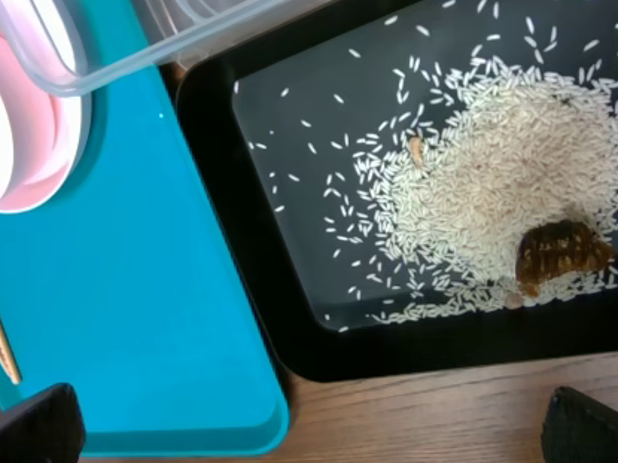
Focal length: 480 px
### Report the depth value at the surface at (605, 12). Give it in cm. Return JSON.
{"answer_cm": 20.4}

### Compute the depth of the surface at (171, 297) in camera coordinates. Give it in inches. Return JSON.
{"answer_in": 13.7}

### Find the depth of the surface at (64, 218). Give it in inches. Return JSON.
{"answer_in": 14.0}

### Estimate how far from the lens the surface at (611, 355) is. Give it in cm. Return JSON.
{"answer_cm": 25.8}

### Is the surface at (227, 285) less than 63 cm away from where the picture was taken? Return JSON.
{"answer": true}

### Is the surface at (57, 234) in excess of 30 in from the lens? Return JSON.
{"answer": false}

